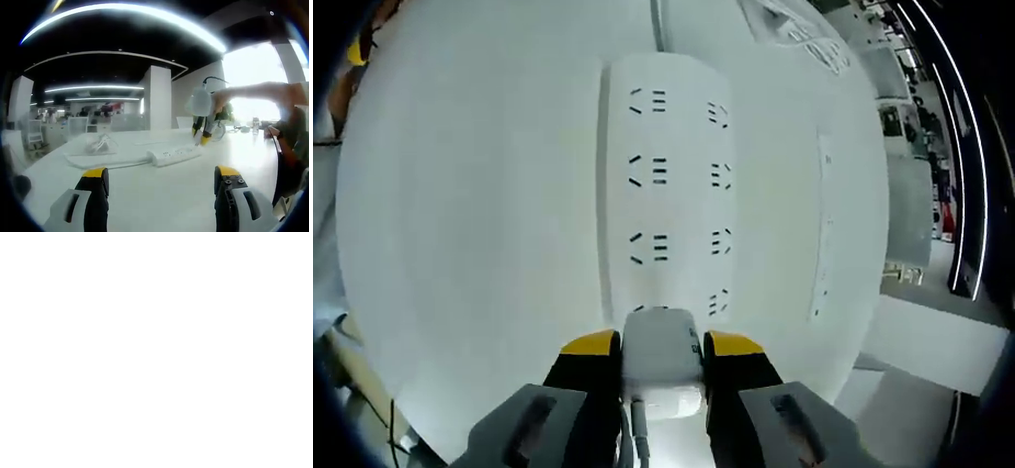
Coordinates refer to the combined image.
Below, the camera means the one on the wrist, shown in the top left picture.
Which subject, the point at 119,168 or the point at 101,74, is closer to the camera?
the point at 119,168

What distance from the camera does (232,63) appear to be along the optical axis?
1620 millimetres

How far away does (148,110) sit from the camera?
298.6 cm

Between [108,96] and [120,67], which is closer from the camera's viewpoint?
[120,67]

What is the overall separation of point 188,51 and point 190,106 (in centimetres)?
267.2

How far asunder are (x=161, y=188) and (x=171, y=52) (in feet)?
9.412

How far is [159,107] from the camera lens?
2.916 meters

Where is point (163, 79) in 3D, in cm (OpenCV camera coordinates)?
(13.5, -125.6, 291.6)

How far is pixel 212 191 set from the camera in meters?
0.145

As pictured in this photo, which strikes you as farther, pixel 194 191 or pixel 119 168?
pixel 119 168

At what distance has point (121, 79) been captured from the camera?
365.7cm

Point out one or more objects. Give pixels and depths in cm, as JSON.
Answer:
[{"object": "power strip", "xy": [172, 155], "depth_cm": 30.1}]

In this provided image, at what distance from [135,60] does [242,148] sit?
122.29 inches

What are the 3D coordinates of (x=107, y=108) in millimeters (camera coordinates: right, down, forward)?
(-2337, -588, 4154)

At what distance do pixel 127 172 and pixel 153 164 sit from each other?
0.085 metres

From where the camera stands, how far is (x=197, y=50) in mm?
2038

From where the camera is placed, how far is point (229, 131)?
2.967 feet

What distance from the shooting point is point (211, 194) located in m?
0.136
